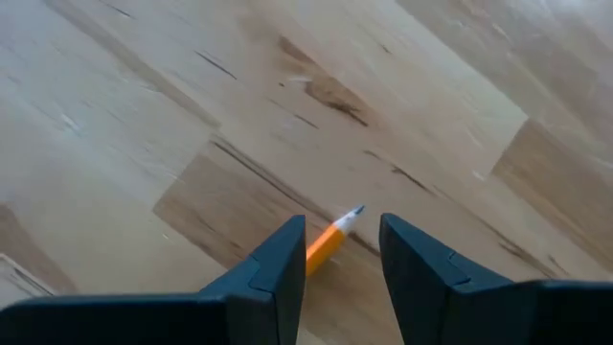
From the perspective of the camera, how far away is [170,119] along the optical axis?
12.4 centimetres

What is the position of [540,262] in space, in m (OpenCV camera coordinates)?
(0.099, 0.038, 0.134)

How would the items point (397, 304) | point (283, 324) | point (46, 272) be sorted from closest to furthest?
point (283, 324) → point (397, 304) → point (46, 272)

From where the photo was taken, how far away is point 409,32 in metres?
0.135

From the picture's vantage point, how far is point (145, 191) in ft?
0.397

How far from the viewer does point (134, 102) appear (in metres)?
0.123

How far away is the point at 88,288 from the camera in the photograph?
117mm

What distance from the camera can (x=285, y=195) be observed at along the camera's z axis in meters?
0.126

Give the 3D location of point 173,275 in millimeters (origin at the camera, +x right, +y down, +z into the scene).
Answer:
(-54, 39, 120)

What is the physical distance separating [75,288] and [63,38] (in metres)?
0.097

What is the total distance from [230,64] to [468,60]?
0.339 ft

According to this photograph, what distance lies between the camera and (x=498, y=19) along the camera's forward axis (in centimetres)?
14.0

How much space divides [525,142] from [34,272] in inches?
8.13

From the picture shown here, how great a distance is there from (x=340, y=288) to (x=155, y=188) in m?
0.084

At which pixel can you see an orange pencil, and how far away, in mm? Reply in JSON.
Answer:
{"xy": [330, 241], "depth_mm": 125}

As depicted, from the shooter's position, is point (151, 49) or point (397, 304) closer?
point (397, 304)

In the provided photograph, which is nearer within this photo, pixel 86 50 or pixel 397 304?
pixel 397 304

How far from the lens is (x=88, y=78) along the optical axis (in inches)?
4.78
